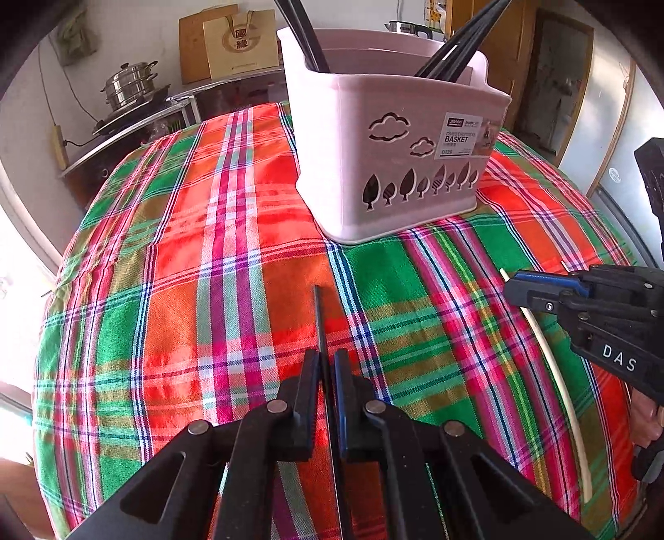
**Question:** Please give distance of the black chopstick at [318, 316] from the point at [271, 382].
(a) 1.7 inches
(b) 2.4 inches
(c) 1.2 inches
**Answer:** a

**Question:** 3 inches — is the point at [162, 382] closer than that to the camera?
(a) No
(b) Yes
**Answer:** a

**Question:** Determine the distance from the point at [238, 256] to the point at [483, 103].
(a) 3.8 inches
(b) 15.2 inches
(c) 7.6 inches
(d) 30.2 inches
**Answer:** c

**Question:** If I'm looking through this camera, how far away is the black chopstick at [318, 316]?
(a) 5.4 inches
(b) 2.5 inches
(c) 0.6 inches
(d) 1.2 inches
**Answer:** a

